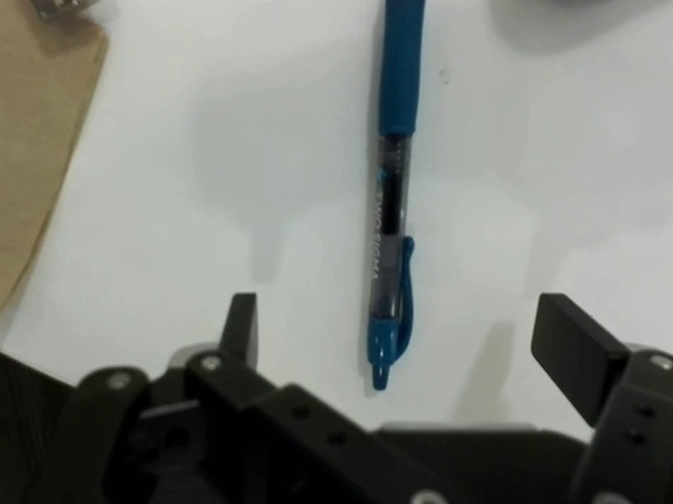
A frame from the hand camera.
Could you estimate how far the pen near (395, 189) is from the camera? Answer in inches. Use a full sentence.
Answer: The range from the camera to the pen near (395, 189) is 6.4 inches.
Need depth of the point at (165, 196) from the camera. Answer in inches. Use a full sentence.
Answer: The picture puts the point at (165, 196) at a depth of 6.5 inches.
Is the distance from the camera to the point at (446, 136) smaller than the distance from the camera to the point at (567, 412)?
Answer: yes
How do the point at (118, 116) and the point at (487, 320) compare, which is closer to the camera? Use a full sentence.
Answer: Weighing the point at (118, 116) against the point at (487, 320) for camera distance, the nearer is the point at (118, 116).
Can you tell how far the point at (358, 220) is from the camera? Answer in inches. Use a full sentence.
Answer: In camera coordinates, the point at (358, 220) has a depth of 6.7 inches.
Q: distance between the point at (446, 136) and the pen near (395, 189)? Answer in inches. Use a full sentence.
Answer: The distance separating the point at (446, 136) and the pen near (395, 189) is roughly 0.9 inches.
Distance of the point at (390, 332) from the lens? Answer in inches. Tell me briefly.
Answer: The point at (390, 332) is at a depth of 7.0 inches.
